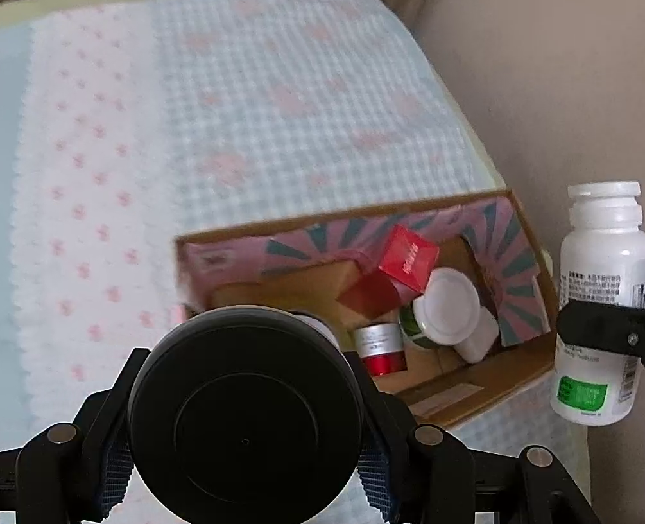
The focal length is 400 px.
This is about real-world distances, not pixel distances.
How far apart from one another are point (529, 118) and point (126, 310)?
663 millimetres

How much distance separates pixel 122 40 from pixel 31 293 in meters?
0.334

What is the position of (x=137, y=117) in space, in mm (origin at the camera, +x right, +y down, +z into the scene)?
(-190, -156, 366)

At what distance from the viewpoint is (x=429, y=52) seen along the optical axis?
75.4cm

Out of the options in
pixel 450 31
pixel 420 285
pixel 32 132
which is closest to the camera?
pixel 420 285

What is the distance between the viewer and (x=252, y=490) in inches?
2.79

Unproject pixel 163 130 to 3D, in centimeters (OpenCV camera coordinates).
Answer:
(-15.9, -13.8, 36.9)

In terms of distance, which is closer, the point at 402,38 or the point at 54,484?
the point at 54,484

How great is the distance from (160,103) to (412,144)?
0.953 feet

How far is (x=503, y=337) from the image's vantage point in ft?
1.221

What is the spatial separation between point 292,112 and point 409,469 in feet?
1.342

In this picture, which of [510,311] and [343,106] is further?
[343,106]

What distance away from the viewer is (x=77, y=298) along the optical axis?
0.952ft

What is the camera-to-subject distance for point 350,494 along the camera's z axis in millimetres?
296

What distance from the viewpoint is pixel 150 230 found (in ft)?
1.083

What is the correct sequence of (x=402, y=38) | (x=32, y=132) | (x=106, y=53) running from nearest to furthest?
(x=32, y=132)
(x=106, y=53)
(x=402, y=38)

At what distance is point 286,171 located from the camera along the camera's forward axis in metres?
0.387

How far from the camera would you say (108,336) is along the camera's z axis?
28.9 cm

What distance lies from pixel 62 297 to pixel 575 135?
2.310 feet

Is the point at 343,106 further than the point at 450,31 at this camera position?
No

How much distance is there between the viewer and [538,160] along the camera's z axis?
59.0 cm

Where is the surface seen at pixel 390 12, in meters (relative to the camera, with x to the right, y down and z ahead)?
(0.132, -0.407, 0.557)

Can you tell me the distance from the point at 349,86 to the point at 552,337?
36.3 cm
